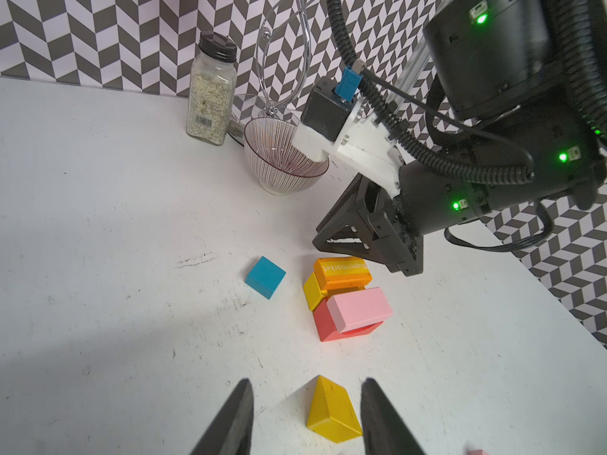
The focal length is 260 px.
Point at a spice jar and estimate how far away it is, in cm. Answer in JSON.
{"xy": [212, 92], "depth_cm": 32.6}
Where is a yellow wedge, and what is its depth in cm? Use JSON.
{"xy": [332, 410], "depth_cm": 19.2}
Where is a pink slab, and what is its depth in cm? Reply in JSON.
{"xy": [359, 309], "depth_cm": 24.5}
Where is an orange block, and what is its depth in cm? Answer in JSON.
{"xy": [343, 271], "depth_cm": 26.9}
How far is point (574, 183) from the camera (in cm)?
15.0
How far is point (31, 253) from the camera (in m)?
0.206
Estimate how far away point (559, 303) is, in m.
0.497
